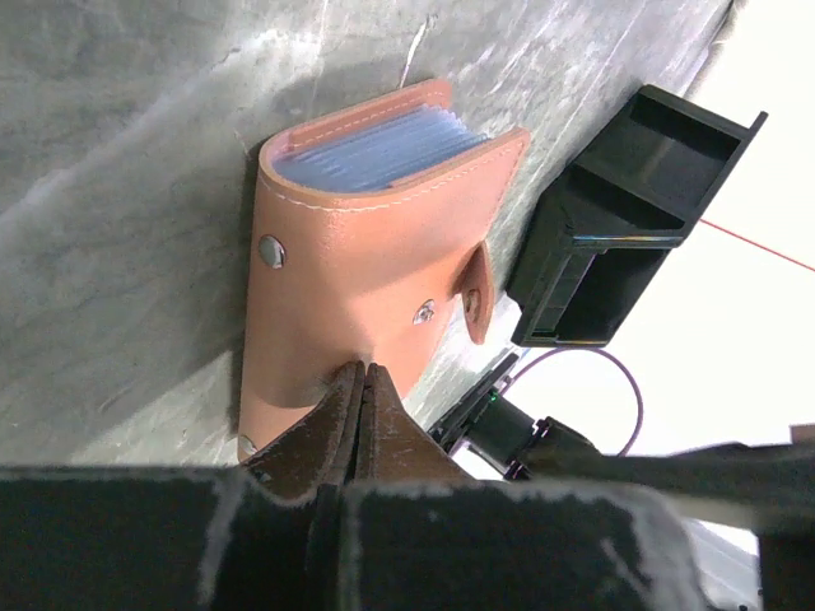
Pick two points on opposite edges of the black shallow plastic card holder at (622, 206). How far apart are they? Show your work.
Real size ~ 19.4 cm
Edge pixels: (518, 344), (696, 105)
Size in pixels = sqrt((696 - 518)**2 + (344 - 105)**2) = 298 px
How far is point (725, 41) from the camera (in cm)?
52.7
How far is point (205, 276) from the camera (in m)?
0.116
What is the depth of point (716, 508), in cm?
10.5
